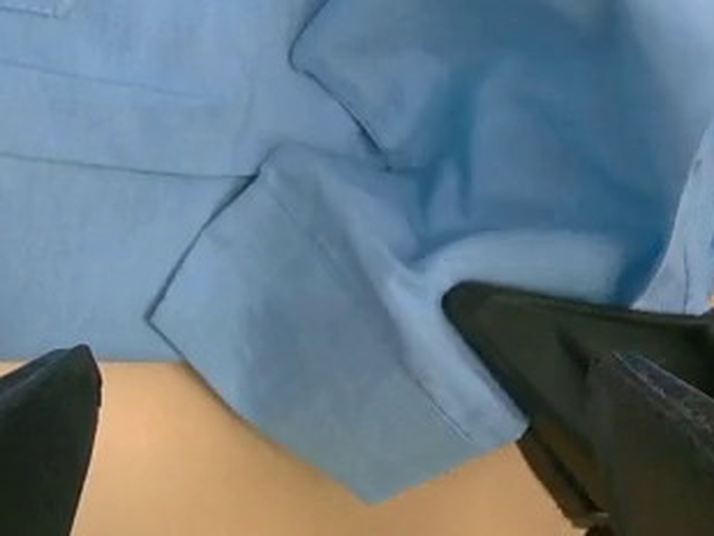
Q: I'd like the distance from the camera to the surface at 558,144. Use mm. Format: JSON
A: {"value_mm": 286}
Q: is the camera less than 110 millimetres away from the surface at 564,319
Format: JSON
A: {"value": false}
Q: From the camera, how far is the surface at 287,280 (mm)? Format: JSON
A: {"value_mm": 291}
